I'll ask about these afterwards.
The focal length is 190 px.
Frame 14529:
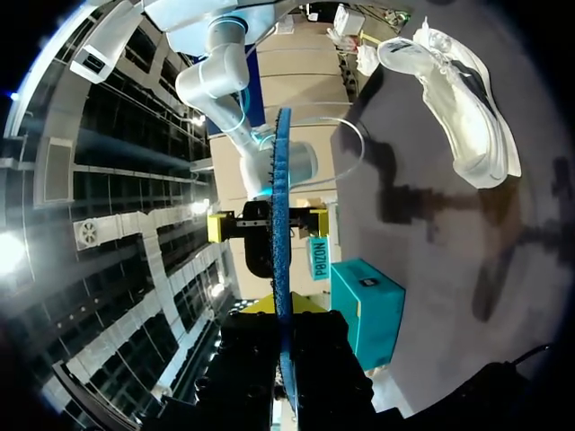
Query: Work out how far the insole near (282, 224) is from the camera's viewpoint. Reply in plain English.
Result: The camera depth at the insole near (282, 224) is 8cm.
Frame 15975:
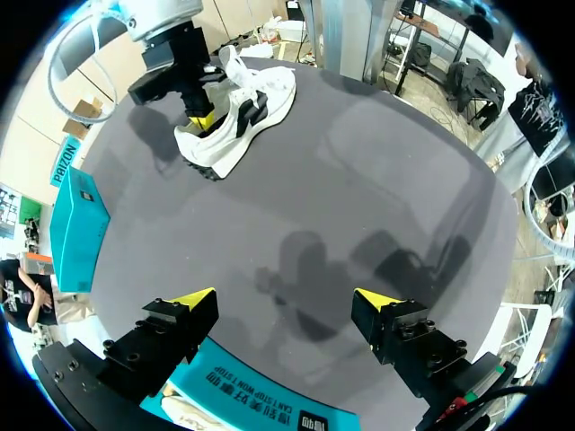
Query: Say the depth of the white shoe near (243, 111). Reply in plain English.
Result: The white shoe near (243, 111) lies at roughly 27cm from the camera.
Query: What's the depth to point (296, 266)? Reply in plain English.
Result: The range from the camera to point (296, 266) is 28cm.
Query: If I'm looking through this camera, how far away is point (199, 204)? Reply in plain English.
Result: Relative to the camera, point (199, 204) sits at a depth of 33cm.
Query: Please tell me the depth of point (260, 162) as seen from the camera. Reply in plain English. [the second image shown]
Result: Relative to the camera, point (260, 162) sits at a depth of 33cm.
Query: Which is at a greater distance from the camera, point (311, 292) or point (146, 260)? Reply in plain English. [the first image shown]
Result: Checking point (311, 292) against point (146, 260), the farther from the camera turns out to be point (146, 260).
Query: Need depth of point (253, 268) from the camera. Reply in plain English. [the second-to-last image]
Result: The distance from the camera to point (253, 268) is 26cm.
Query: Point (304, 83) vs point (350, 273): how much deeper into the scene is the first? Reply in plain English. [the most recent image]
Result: How much farther point (304, 83) is than point (350, 273) from the camera: 10cm.
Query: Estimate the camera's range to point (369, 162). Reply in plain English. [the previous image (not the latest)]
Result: The range from the camera to point (369, 162) is 59cm.
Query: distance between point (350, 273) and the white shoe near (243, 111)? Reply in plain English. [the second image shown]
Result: The distance separating point (350, 273) and the white shoe near (243, 111) is roughly 31cm.
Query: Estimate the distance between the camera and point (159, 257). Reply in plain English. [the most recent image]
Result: Seen from the camera, point (159, 257) lies at a depth of 32cm.
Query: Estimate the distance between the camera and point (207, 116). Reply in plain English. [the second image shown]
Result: The distance from the camera to point (207, 116) is 25cm.
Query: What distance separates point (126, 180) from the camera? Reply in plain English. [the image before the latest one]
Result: From the lens, point (126, 180) is about 386cm away.
